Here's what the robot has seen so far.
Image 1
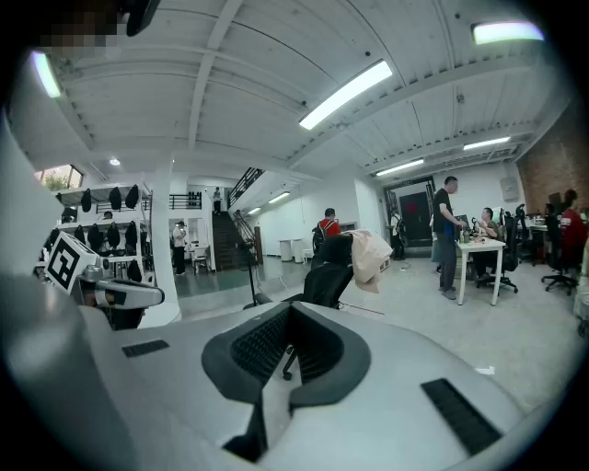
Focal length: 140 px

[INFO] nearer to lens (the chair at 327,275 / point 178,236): chair at 327,275
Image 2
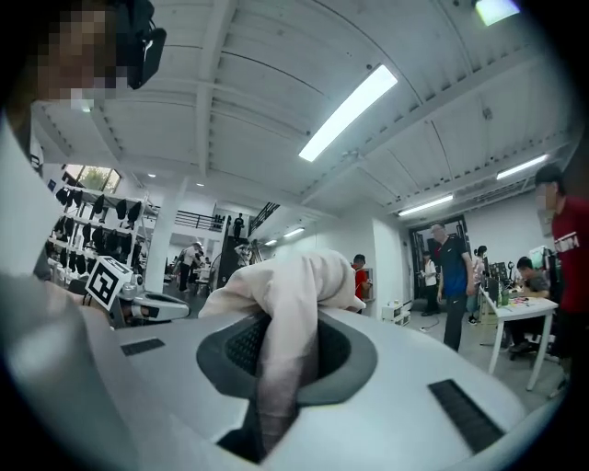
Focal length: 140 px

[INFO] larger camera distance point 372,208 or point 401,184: point 372,208
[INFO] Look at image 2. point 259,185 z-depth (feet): 9
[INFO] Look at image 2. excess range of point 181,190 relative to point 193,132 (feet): 2
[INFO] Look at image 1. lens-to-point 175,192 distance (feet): 20
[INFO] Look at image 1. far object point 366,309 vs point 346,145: point 346,145
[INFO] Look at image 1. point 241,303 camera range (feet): 8
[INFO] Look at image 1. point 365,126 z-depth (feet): 7
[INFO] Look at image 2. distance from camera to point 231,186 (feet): 8
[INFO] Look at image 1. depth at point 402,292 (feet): 6
